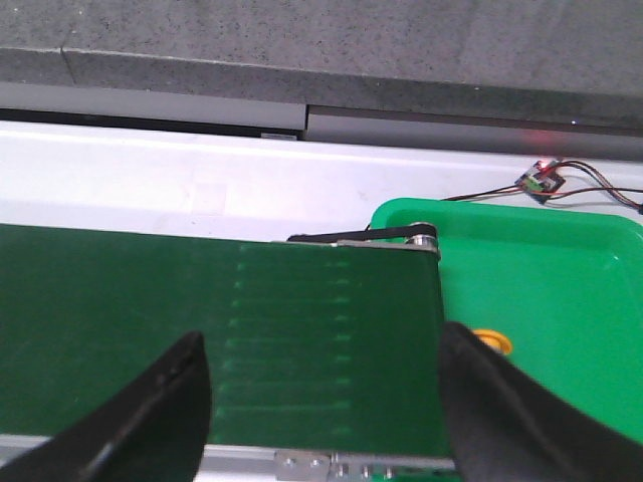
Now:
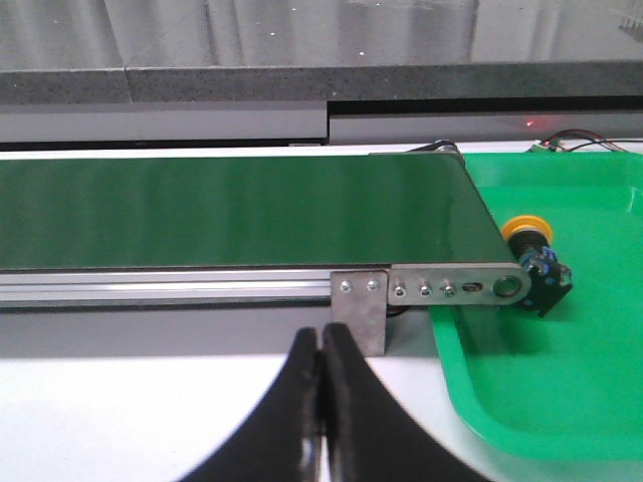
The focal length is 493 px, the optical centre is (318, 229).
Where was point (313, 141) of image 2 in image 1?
[290, 132]
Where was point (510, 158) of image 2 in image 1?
[496, 215]
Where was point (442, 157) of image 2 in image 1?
[416, 256]
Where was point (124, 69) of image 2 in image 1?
[60, 51]
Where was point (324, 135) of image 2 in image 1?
[301, 128]
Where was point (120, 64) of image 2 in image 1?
[53, 40]
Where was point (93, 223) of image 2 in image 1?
[29, 359]
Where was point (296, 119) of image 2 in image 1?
[270, 113]
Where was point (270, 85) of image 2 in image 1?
[240, 83]
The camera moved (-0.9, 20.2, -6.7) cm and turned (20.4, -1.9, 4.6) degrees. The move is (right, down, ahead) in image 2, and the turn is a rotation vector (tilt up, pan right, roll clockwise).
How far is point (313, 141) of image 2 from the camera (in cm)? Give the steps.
Same point in image 1: (290, 132)
Lens distortion: small
Corrected for the turn = (290, 132) rotated by (-20.4, 1.9, -4.6) degrees = (306, 311)
Disparity in y = 311 − 141 = 170 px
Pixels from centre = 311 − 229 = 82 px
Depth = (focal length × move down − pixels from centre × move ahead) / disparity = (493 × 20.2 − 82 × (-6.7)) / 170 = (9958.6 − (-549.4)) / 170 = 10508 / 170 = 61.8 cm
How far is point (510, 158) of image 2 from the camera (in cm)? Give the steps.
Same point in image 1: (496, 215)
Lens distortion: small
Corrected for the turn = (496, 215) rotated by (-20.4, 1.9, -4.6) degrees = (530, 381)
Disparity in y = 381 − 158 = 223 px
Pixels from centre = 381 − 229 = 152 px
Depth = (focal length × move down − pixels from centre × move ahead) / disparity = (493 × 20.2 − 152 × (-6.7)) / 223 = (9958.6 − (-1018.4)) / 223 = 10977 / 223 = 49.2 cm
